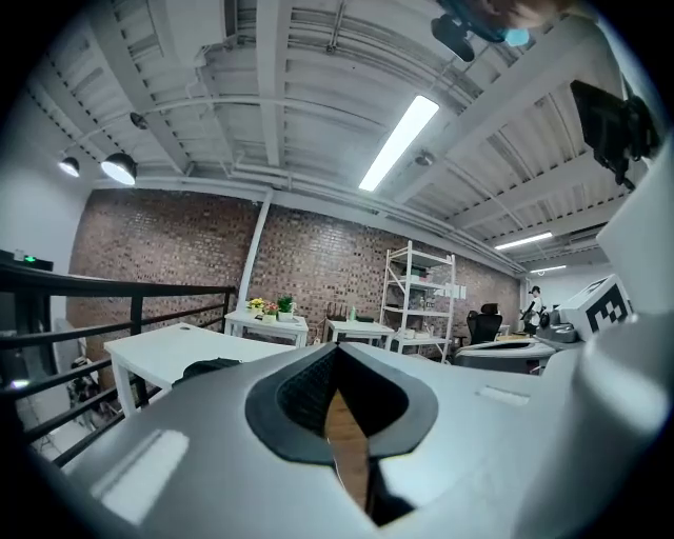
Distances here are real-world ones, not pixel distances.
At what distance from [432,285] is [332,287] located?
60.75 inches

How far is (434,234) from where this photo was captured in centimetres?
316.4

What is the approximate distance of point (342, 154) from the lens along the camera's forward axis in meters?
1.959

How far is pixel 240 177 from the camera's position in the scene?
2.018 m

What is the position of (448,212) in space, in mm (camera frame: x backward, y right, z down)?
(-2820, 2295, -1147)

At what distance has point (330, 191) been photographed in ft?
7.398

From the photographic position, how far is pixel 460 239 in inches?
115.81

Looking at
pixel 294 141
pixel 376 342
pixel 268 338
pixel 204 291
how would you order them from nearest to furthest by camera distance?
pixel 204 291 < pixel 294 141 < pixel 268 338 < pixel 376 342

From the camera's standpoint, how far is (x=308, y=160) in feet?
7.011

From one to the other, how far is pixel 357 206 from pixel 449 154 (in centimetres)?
170.0

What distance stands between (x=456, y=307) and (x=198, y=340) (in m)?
4.336

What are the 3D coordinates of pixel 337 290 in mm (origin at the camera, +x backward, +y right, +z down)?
(-2493, 1, 361)

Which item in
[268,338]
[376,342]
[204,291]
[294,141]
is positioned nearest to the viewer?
[204,291]

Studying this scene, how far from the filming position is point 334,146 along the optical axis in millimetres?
1840

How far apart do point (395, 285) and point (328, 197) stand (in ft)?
6.428

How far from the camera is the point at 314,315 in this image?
235.0 cm

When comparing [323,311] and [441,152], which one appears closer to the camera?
[441,152]

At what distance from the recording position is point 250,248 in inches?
82.93

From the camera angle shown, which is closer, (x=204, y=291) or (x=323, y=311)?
(x=204, y=291)

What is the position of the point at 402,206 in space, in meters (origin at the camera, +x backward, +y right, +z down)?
(-2.377, 1.056, -0.979)

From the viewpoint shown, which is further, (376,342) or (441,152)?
(376,342)

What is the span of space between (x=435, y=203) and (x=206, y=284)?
418.7cm

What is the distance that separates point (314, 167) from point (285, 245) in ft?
4.375
